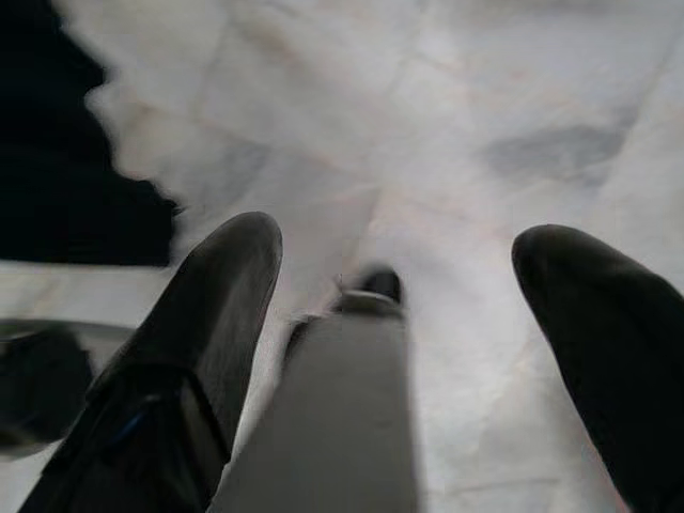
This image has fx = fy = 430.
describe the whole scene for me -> The camera looks down at a pale, marble-like tiled floor, with a dark gripper finger on each side and a light grey bar with a black tip between them. A black shape with a jagged edge fills the upper left, and a dark rounded object sits below it at the left edge. The image is somewhat blurry.
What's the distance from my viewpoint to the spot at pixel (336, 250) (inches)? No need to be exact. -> About 24 inches
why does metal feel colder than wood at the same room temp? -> Metal conducts heat away from your skin faster than wood does.
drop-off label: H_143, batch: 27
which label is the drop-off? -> H_143
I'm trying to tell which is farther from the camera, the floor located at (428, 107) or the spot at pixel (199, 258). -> The floor located at (428, 107)
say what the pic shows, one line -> A blurry downward view of two dark gripper fingers and a light grey bar over a pale marble-like floor, with some black objects at the left.
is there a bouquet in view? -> No, there's no bouquet in view.
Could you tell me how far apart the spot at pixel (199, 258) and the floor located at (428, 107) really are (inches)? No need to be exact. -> About 23 inches
